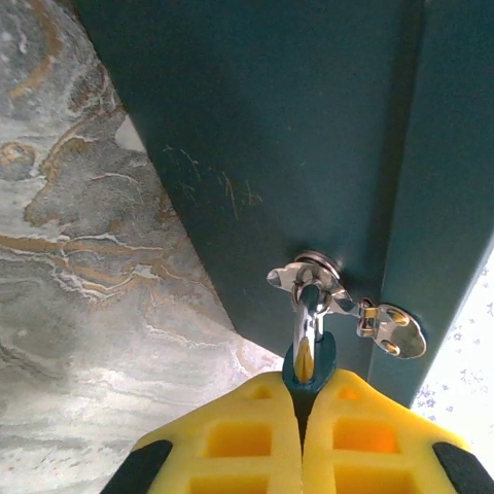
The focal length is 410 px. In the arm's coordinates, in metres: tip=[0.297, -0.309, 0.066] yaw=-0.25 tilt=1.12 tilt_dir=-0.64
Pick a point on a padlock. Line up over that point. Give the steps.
Padlock: at (309, 367)
Where the gripper would land: (135, 314)
Error right in the image ~ 0.002 m
Error up in the image ~ 0.012 m (measured parallel to the ground, though from here the point appears below the landing spot)
Image right, in the arm's axes = (cos(yaw), sin(yaw)) = (cos(-0.25), sin(-0.25)) = (0.969, -0.247)
Image up, in the arm's axes = (-sin(yaw), cos(yaw)) = (0.247, 0.969)
Move = error right * image right + error up * image up = 0.002 * (0.969, -0.247) + 0.012 * (0.247, 0.969) = (0.005, 0.011) m
Target = tip + move = (0.297, -0.309) + (0.005, 0.011) = (0.302, -0.298) m
Length of the move = sqrt(0.005**2 + 0.011**2) = 0.012 m
Already lined up (within 0.02 m)? 0.012 < 0.02, so yes
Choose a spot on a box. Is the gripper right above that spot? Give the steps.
Box: at (301, 134)
Where the gripper would land: (135, 314)
Error right in the image ~ 0.021 m
Error up in the image ~ 0.054 m
Image right, in the arm's axes = (cos(yaw), sin(yaw)) = (cos(-0.25), sin(-0.25)) = (0.969, -0.247)
Image up, in the arm's axes = (-sin(yaw), cos(yaw)) = (0.247, 0.969)
Move = error right * image right + error up * image up = 0.021 * (0.969, -0.247) + 0.054 * (0.247, 0.969) = (0.034, 0.047) m
Target = tip + move = (0.297, -0.309) + (0.034, 0.047) = (0.331, -0.262) m
Length of the move = sqrt(0.034**2 + 0.047**2) = 0.058 m
Lined up (within 0.02 m)? 0.058 >= 0.02, so no
